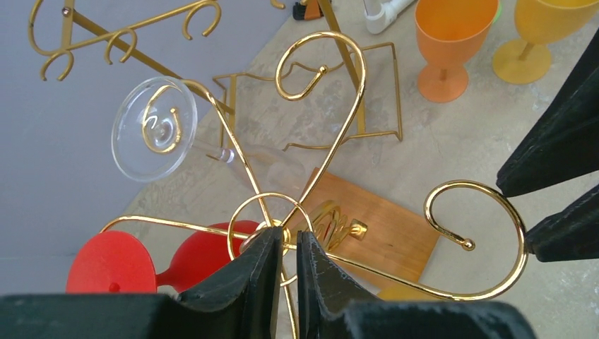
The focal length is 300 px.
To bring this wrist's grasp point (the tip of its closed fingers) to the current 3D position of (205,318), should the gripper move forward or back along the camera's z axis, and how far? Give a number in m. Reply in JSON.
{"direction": "back", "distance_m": 0.106}

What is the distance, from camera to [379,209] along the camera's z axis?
1.496ft

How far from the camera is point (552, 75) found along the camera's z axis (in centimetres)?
43.3

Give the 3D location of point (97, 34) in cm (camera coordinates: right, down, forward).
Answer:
(-21.6, -14.4, 31.2)

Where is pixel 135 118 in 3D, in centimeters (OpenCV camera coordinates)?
(-11.4, -3.6, 20.2)

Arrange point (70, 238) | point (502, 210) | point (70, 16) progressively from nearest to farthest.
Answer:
point (70, 16) → point (502, 210) → point (70, 238)

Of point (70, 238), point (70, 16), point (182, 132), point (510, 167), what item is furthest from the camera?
point (70, 238)

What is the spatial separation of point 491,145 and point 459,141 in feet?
0.143

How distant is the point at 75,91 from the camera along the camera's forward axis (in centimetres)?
43.3

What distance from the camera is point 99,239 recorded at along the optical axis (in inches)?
7.68

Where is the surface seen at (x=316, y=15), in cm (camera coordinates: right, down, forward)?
(2.3, -30.0, 57.8)

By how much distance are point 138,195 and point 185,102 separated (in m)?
0.532

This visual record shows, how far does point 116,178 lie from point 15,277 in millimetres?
224

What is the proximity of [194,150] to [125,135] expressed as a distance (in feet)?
1.400

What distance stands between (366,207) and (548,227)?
0.352 metres

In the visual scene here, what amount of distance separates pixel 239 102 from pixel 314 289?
57.4 cm

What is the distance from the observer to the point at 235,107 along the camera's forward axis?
604mm

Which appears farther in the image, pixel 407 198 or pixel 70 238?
pixel 70 238

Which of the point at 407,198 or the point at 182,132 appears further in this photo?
the point at 407,198

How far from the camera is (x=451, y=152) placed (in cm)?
45.7

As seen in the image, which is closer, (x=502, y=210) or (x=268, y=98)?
(x=502, y=210)

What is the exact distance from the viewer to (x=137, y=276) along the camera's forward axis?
0.184m

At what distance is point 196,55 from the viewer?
52.6 centimetres

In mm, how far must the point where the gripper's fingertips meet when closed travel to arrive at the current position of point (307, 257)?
54

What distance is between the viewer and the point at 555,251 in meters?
0.114

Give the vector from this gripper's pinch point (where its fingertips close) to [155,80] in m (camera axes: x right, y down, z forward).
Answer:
(-0.089, -0.084, 0.049)

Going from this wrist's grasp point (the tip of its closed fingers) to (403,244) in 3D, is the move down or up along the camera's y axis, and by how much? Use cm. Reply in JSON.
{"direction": "down", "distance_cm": 7.9}
